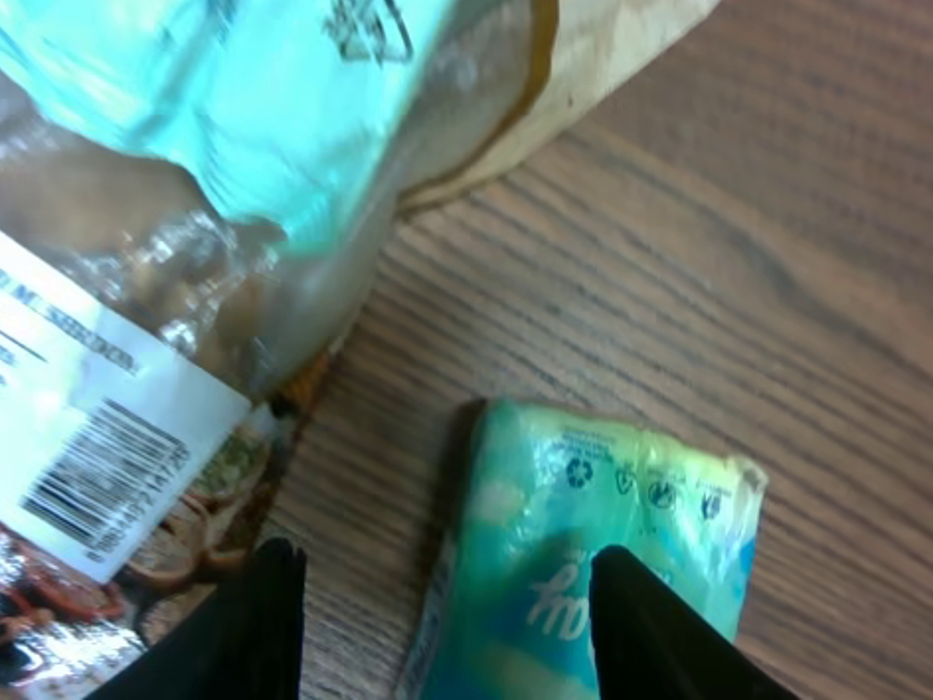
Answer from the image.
> How much is the width of the barcode located at (x=95, y=493)?
approx. 1.5cm
> What's the range from the camera to the barcode located at (x=95, y=493)?
approx. 9.7cm
> Is the white label located at (x=24, y=392) nearer the camera than the green packet located at (x=586, y=483), or is it the reverse?
the white label
